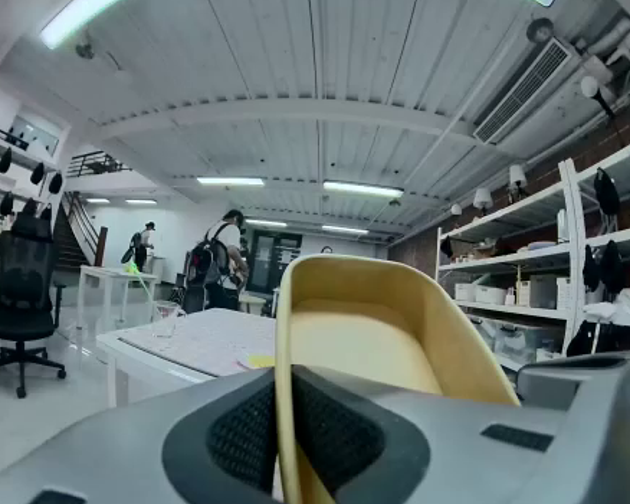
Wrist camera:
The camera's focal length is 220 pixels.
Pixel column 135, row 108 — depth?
214 cm.
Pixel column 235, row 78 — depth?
191 cm.
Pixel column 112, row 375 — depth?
39 cm.
